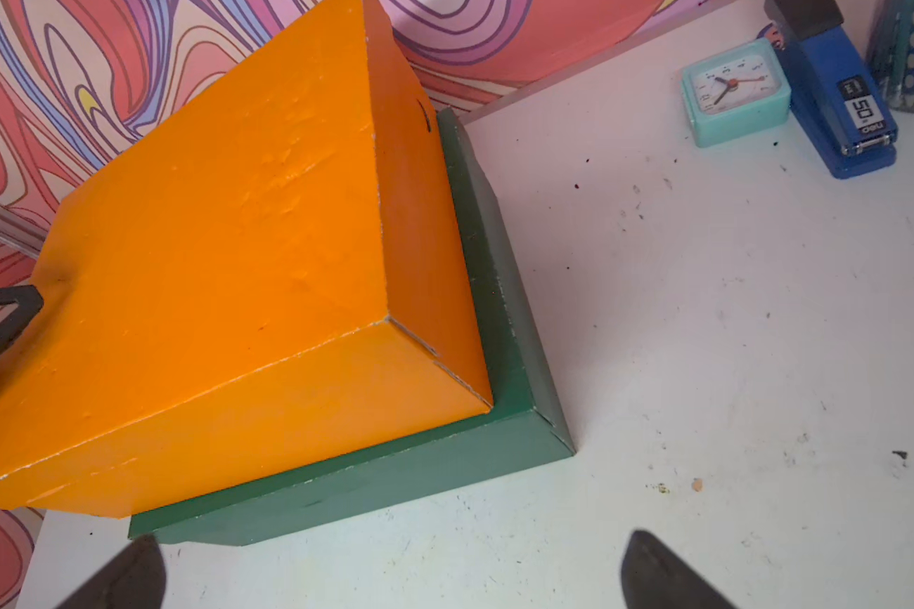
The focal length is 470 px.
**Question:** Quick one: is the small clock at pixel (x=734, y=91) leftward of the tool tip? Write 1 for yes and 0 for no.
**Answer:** 0

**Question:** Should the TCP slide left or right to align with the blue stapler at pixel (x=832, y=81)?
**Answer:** right

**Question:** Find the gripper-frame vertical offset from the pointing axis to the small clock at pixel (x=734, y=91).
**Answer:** up 5.2 cm

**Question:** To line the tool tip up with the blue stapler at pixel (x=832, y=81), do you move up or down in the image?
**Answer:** up

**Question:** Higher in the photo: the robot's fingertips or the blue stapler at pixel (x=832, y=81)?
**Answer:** the blue stapler at pixel (x=832, y=81)

